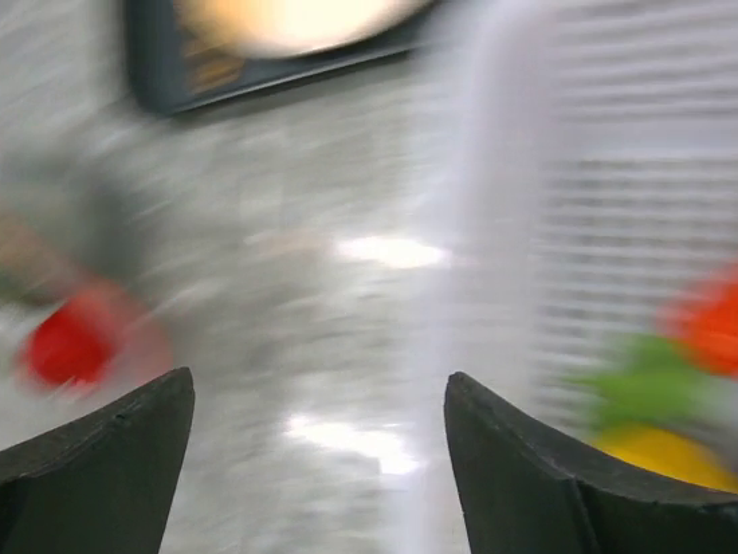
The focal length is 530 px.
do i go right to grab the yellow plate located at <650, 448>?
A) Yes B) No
A
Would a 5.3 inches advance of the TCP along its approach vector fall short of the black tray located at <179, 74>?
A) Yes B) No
A
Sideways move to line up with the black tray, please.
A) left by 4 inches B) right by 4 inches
A
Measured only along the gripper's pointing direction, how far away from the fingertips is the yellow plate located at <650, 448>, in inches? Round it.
1 inch
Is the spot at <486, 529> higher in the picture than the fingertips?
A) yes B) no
B
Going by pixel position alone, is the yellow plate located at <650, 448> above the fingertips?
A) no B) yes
A
